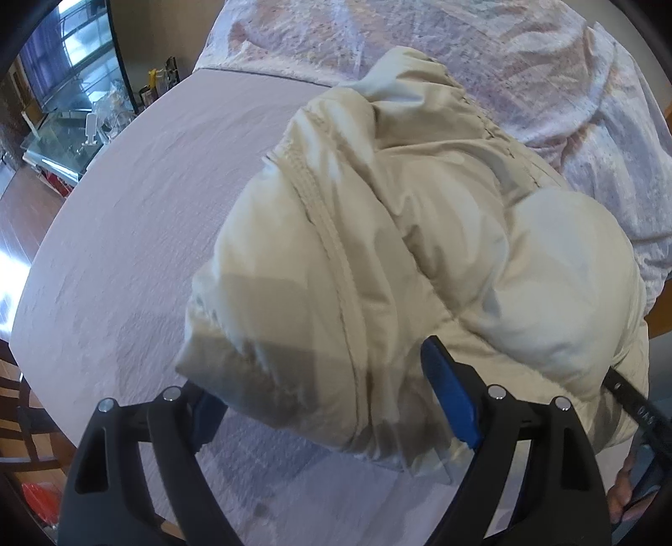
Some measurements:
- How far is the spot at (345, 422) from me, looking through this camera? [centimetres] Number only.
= 9.2
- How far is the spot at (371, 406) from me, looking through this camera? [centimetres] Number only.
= 9.8
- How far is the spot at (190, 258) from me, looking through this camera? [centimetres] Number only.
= 17.3
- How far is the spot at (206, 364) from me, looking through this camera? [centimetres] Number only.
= 7.2
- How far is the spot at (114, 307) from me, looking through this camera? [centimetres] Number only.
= 15.1
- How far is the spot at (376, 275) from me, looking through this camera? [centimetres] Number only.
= 10.2
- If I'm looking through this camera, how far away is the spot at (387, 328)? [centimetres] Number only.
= 10.1
